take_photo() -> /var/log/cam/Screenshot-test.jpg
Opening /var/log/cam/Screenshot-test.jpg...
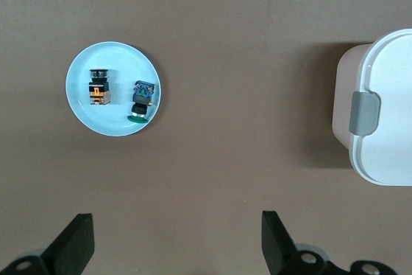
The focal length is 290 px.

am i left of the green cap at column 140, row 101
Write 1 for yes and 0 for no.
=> 0
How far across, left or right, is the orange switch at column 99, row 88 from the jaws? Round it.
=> left by 17 cm
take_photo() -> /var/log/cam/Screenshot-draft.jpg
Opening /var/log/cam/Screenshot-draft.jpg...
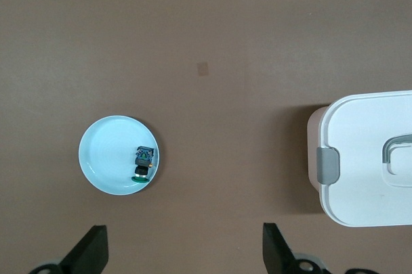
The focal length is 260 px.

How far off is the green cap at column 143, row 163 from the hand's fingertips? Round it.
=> 44 cm
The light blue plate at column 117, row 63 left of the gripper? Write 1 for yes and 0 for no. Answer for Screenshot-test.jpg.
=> 1
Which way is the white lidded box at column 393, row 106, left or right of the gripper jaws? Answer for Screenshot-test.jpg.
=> right
